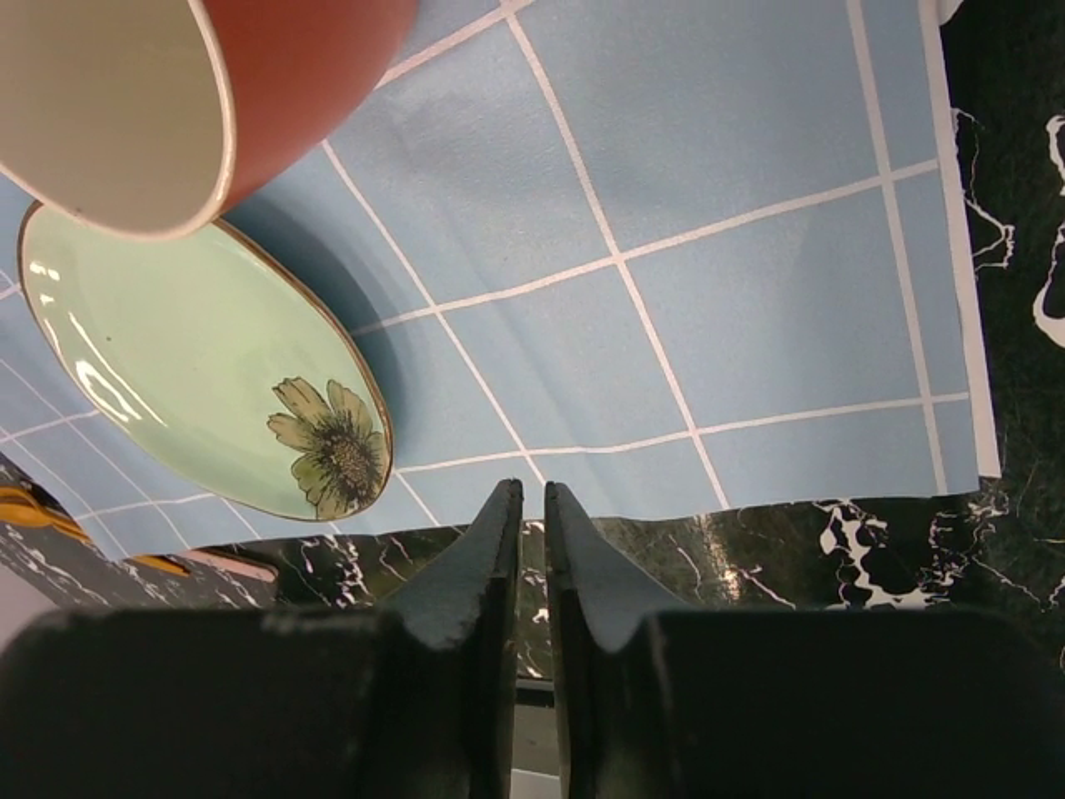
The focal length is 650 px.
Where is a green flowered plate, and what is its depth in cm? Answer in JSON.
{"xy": [205, 350], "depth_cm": 32.1}
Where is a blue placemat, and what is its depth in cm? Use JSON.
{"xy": [638, 250], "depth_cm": 22.0}
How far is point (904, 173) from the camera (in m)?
0.179
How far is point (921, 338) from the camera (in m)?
0.208
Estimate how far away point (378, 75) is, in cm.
17.5
